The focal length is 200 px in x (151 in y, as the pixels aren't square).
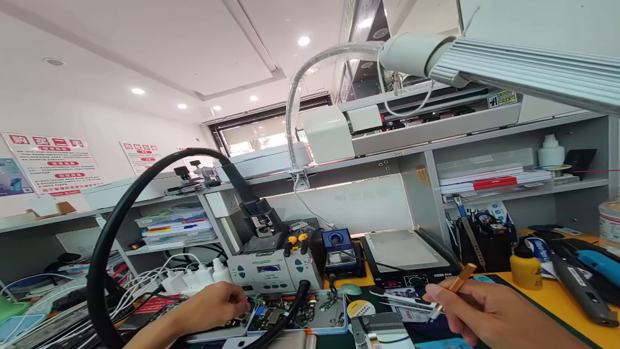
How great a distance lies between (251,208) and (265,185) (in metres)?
0.209

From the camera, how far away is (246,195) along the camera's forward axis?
0.458 metres

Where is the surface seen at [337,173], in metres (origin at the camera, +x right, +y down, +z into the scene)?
(0.086, -0.001, 0.629)

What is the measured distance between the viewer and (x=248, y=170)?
1.539 feet

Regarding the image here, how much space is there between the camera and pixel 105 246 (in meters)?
0.258

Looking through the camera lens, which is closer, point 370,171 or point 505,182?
point 505,182

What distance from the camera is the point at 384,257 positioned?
1.400ft

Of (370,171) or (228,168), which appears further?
(370,171)

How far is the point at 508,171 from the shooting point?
0.425 m

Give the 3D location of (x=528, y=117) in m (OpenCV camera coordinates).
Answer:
(0.413, -0.141, 0.402)

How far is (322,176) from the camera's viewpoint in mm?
633

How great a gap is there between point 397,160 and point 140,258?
2.849ft

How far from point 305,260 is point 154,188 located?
17.15 inches

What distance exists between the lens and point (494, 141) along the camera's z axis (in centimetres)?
49.1

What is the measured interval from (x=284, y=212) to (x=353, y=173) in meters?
0.286

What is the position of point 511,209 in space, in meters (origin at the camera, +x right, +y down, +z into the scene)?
(0.524, 0.122, 0.527)

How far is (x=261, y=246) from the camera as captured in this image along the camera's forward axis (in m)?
0.431

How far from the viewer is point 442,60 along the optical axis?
169 mm

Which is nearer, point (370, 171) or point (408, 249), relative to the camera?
point (408, 249)

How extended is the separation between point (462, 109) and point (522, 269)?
0.434 m

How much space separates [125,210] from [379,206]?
60.4 cm
